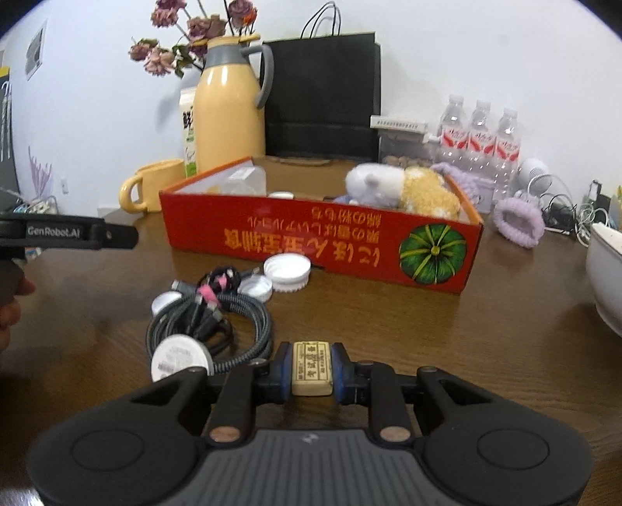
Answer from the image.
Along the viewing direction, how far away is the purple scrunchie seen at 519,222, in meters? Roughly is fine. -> 0.35 meters
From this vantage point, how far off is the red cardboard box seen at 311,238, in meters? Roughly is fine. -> 0.26 meters
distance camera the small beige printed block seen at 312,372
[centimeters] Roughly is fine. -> 11 centimeters
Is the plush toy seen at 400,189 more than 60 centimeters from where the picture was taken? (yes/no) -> no
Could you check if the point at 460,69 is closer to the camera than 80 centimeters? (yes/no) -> yes
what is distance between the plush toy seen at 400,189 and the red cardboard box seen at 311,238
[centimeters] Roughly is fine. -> 13 centimeters
